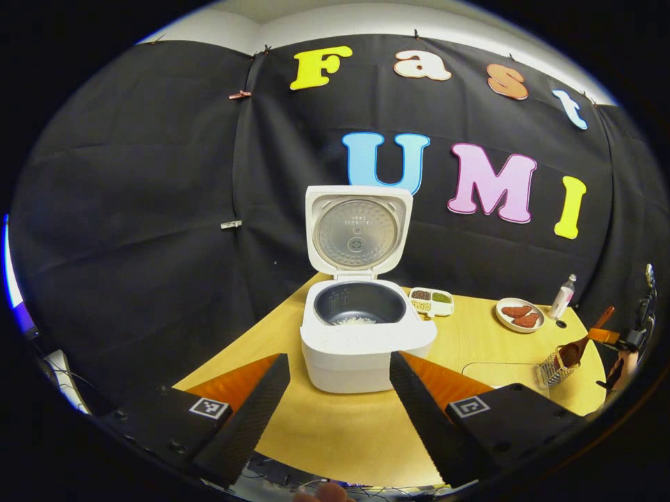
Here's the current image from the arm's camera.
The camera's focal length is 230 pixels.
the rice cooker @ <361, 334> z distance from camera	0.327 meters
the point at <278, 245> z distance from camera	1.026 meters
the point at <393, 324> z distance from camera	0.344 meters
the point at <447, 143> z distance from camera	0.645 meters
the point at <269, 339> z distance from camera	0.532 meters
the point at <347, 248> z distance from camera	0.541 meters
